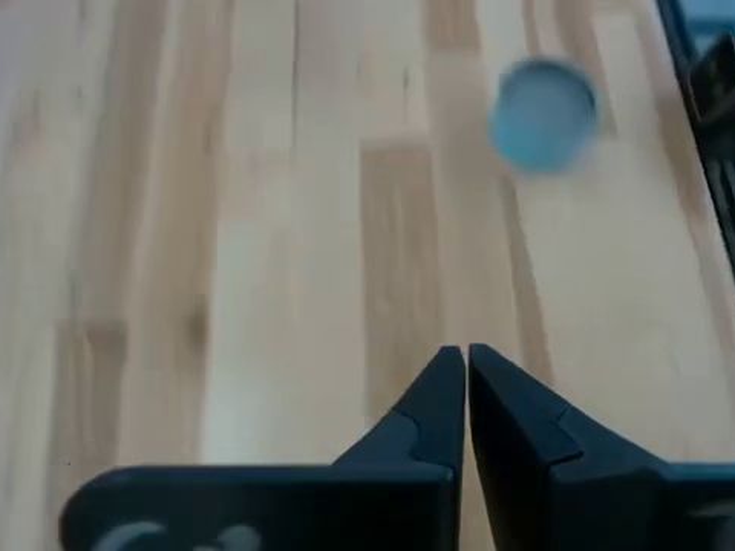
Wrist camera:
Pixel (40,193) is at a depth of thirty-three centimetres.
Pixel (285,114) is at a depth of thirty-five centimetres.
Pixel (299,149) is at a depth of thirty-four centimetres.
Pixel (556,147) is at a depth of thirty-one centimetres.
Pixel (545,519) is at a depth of six centimetres.
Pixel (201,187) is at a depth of thirty-three centimetres.
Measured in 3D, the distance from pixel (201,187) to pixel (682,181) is thirty-three centimetres.
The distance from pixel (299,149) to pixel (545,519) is thirty-one centimetres.
